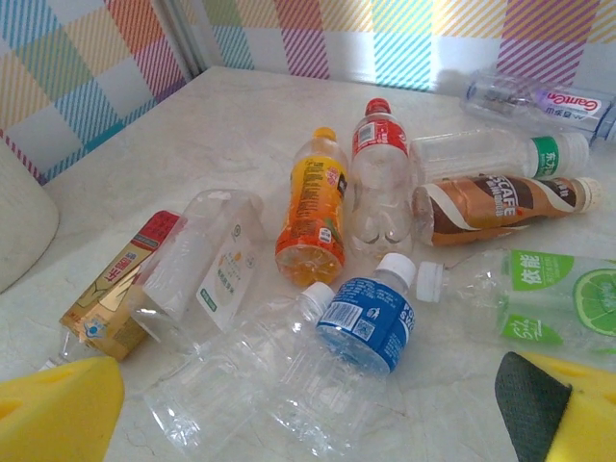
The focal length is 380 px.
> Can you tell me the distance from the gripper's fingers to the orange bottle at (309, 244)? Give it in cm. Tell me briefly.
The orange bottle at (309, 244) lies roughly 23.1 cm from the fingertips.
